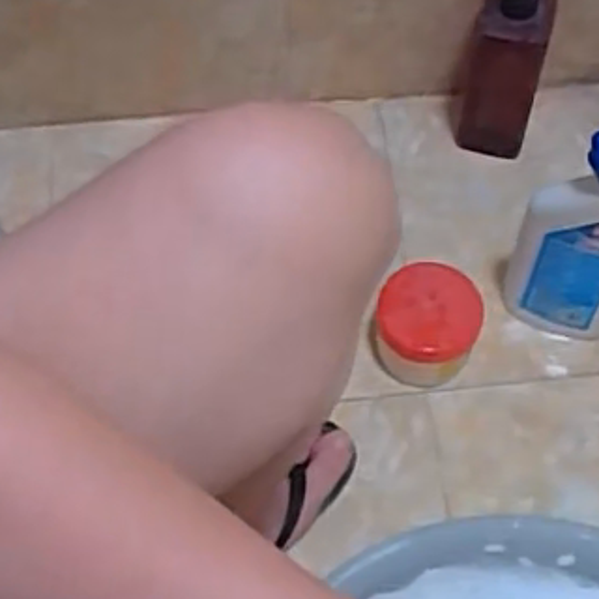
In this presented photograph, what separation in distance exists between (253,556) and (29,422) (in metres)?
0.083

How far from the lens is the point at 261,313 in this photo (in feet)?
1.216

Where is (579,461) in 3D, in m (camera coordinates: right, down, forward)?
(0.195, 0.113, 0.730)

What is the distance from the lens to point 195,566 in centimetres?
34.0

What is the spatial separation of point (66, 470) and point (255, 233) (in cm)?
9.7

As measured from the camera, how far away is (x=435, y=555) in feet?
1.666

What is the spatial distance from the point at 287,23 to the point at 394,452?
12.10 inches

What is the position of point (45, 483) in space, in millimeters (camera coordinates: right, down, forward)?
(-77, 56, 332)

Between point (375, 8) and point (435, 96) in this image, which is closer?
point (375, 8)

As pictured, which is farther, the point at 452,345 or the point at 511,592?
the point at 452,345

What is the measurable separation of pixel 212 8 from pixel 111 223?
1.206 feet

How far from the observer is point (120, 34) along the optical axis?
710mm

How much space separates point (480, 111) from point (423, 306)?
0.522 ft

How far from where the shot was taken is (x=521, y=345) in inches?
29.92

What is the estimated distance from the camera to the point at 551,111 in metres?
0.806

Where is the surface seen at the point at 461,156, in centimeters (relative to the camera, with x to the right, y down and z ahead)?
(12.4, -11.0, 79.6)

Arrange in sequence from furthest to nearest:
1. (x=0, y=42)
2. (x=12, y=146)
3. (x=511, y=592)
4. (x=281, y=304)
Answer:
1. (x=12, y=146)
2. (x=0, y=42)
3. (x=511, y=592)
4. (x=281, y=304)

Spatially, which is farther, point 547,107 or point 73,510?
point 547,107

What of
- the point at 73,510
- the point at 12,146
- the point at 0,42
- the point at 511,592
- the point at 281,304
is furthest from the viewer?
the point at 12,146

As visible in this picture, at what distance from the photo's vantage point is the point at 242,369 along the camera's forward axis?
37.8 centimetres

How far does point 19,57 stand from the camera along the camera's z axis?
0.700m

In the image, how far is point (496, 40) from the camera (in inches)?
26.97
